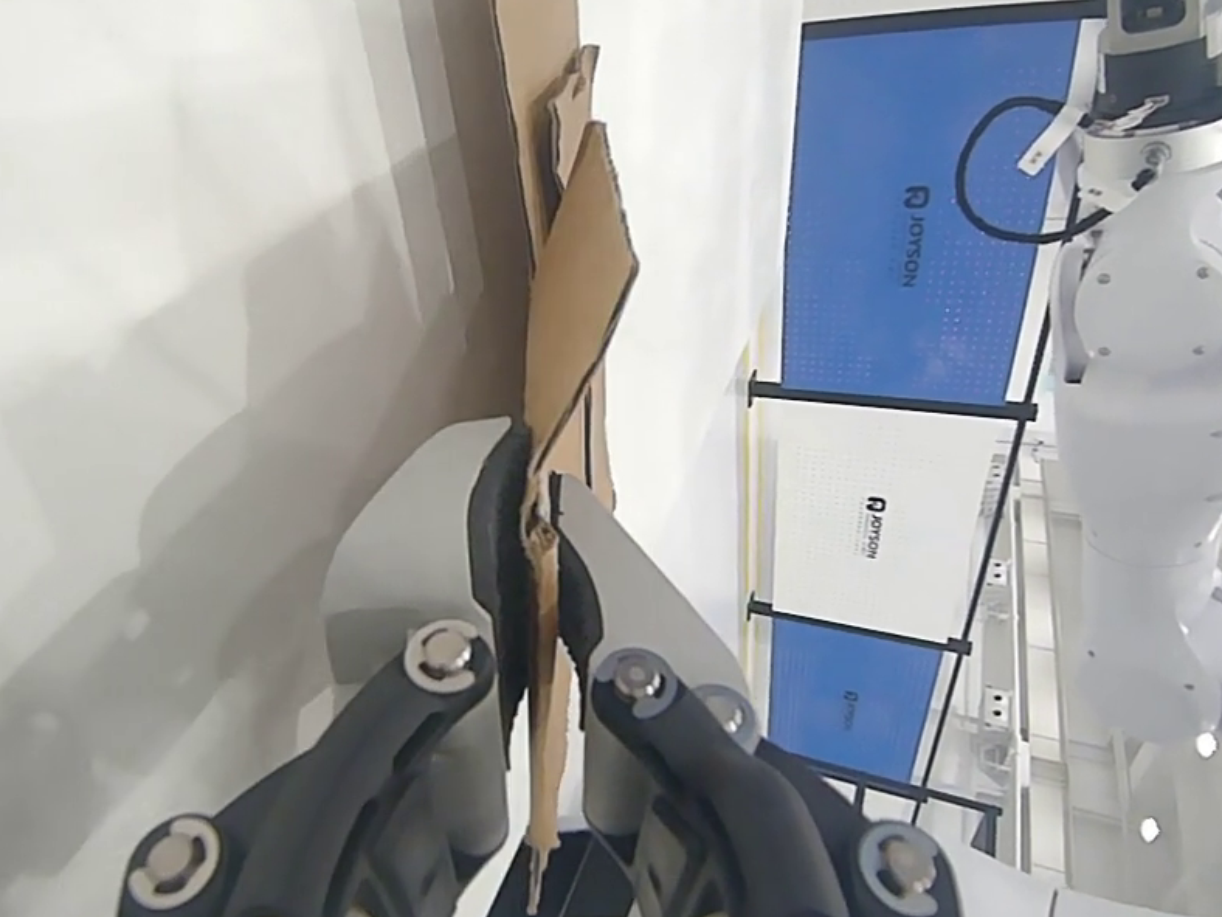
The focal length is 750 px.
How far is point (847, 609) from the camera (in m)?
3.684
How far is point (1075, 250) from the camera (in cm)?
41.6
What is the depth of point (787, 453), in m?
3.439
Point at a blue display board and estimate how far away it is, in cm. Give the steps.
Location: (898, 301)
Edge pixels: (911, 396), (941, 25)
Size in the image = √((941 - 911)² + (396 - 25)²) = 372 px
Actual size ≈ 135.3 cm
Depth = focal length × actual size / size in the image = 750 × 135.3 / 372 = 272.8 cm
